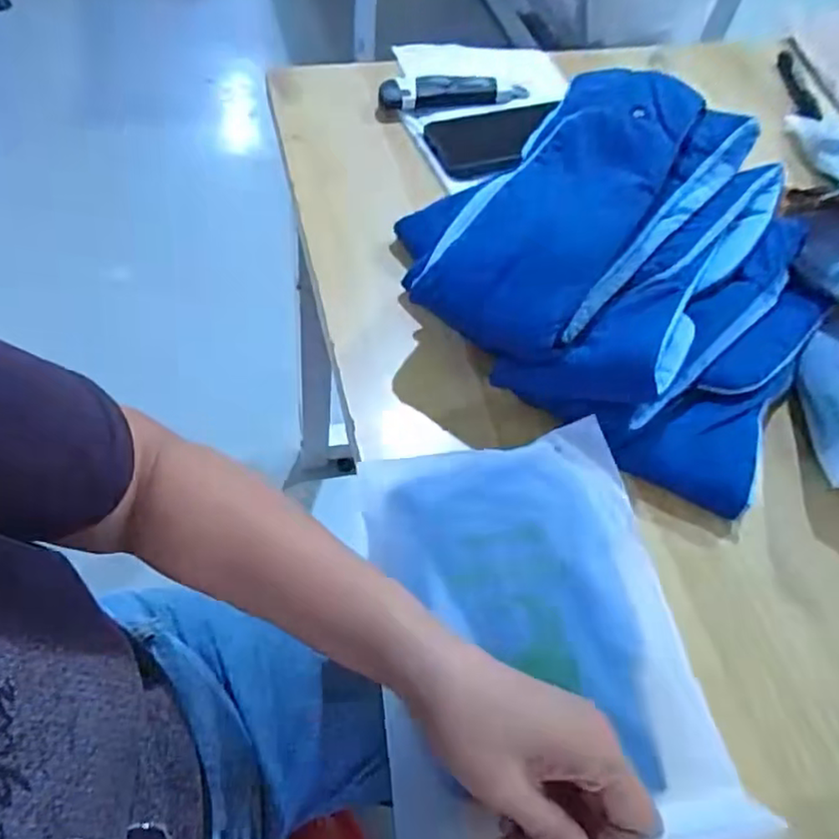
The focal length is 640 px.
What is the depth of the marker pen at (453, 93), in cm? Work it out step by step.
Edge pixels: (378, 98), (525, 87)
Real size across the view ≈ 15.3 cm
Size in the image = √((525 − 378)² + (98 − 87)²) = 147 px
Distance = focal length × real size ÷ size in the image = 640 × 15.3 ÷ 147 = 66.6 cm
